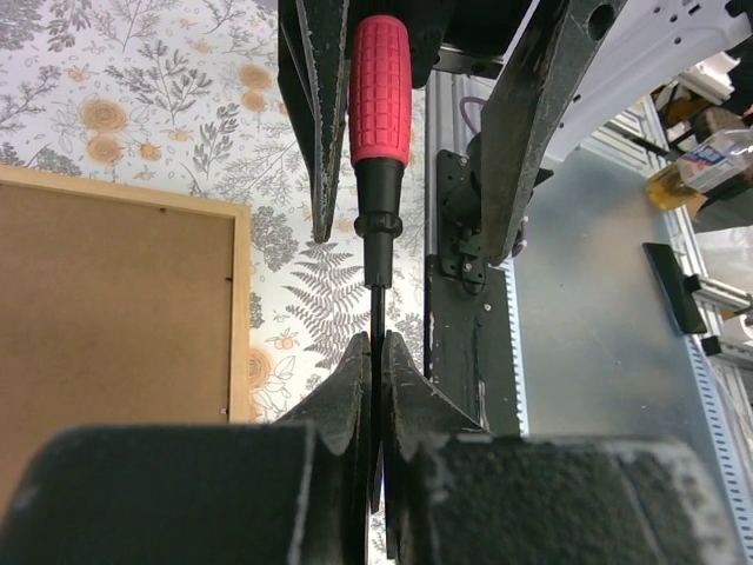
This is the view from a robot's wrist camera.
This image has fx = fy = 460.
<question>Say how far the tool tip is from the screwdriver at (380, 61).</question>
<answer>approx. 93 millimeters</answer>
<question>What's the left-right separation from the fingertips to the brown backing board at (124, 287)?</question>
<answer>left 215 millimeters</answer>
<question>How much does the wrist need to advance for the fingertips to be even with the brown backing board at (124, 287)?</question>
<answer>approx. 166 millimeters</answer>
